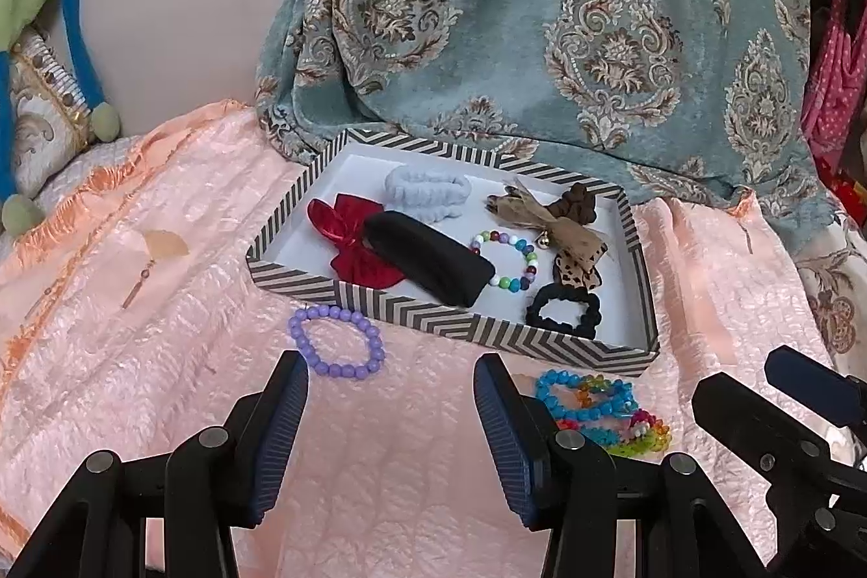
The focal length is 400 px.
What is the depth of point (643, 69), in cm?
39.9
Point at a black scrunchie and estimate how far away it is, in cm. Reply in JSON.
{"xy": [563, 308], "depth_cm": 31.5}
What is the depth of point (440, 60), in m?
0.453
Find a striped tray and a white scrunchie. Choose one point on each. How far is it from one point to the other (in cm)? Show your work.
Striped tray: at (459, 328), depth ≈ 28.2 cm
White scrunchie: at (426, 191), depth ≈ 35.4 cm
Gap across the image ≈ 11.3 cm
Depth gap = 35.4 - 28.2 = 7.2 cm
Total distance = √(gap across the image² + depth gap²) = √(11.3² + 7.2²) = 13.4 cm
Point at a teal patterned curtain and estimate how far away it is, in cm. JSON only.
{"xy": [556, 6], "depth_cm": 39.7}
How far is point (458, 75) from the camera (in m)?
0.464
